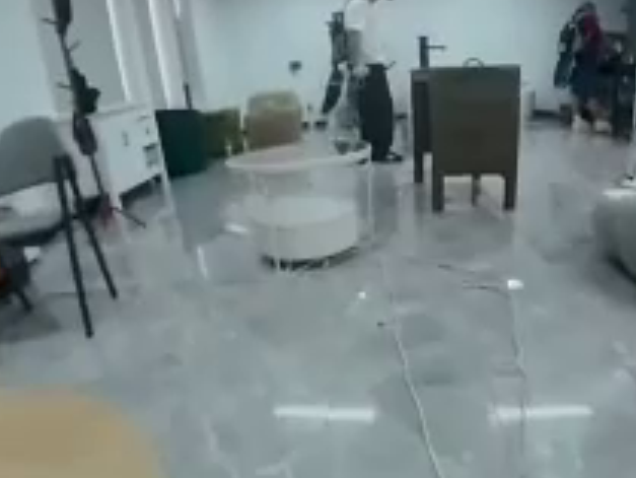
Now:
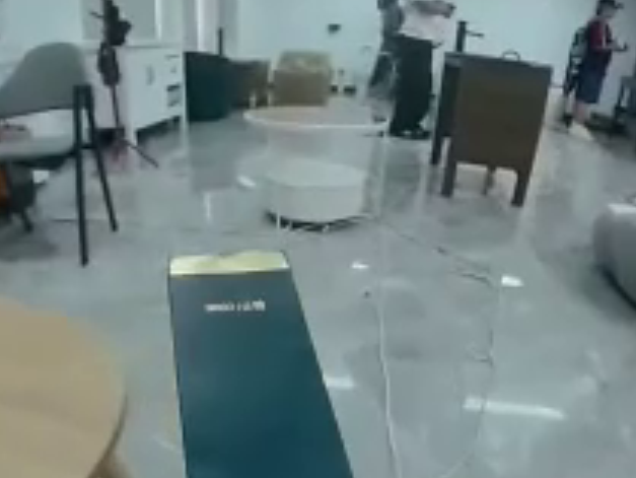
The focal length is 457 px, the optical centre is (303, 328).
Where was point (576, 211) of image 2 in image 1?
[569, 204]
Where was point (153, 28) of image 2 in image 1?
[121, 92]
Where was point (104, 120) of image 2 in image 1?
[88, 188]
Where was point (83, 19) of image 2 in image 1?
[52, 92]
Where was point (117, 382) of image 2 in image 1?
[156, 469]
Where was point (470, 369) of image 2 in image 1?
[502, 384]
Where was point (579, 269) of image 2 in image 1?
[586, 261]
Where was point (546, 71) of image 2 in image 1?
[514, 71]
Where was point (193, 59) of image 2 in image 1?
[164, 117]
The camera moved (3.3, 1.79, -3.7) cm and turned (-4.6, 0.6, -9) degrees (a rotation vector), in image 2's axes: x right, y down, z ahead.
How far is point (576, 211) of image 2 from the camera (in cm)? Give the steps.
Same point in image 1: (569, 204)
Lens distortion: too large to triangulate
Estimated depth ≈ 238.4 cm
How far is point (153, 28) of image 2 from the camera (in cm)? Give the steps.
Same point in image 1: (121, 92)
Lens distortion: too large to triangulate
Estimated depth ≈ 389.3 cm
